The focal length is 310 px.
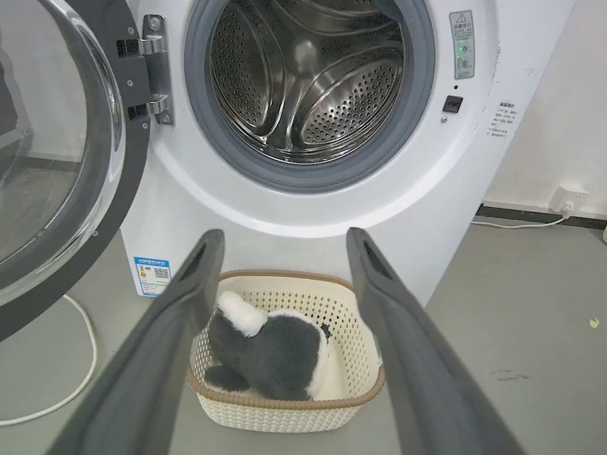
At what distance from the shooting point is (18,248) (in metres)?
0.31

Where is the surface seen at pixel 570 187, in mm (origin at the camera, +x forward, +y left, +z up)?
(1064, -926, 139)

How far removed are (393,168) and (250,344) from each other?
1.195 feet

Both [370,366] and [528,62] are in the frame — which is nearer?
[528,62]

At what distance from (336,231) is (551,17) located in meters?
0.40

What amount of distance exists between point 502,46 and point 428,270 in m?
0.37

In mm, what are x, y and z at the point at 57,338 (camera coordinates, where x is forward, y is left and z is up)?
(574, 479, -217)

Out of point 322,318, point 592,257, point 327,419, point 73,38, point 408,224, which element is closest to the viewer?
point 73,38

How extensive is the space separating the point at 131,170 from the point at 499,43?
0.49 m

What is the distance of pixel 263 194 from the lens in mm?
513

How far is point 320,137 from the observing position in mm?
484

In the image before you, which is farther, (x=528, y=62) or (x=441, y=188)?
(x=441, y=188)

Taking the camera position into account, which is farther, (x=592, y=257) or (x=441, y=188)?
(x=592, y=257)

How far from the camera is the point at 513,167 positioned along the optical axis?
3.370 feet

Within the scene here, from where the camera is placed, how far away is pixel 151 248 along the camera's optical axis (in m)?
0.56

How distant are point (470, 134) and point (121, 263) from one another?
0.79 metres

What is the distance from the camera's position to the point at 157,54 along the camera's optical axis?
0.39 m

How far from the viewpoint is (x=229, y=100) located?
1.538 ft

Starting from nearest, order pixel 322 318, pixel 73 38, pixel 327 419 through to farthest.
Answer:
pixel 73 38 < pixel 327 419 < pixel 322 318

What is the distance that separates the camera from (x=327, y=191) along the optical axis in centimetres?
51.1

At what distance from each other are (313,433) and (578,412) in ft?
1.70

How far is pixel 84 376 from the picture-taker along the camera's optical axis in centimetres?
52.3

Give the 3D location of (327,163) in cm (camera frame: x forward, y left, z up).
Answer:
(50.0, -3.8, 10.3)
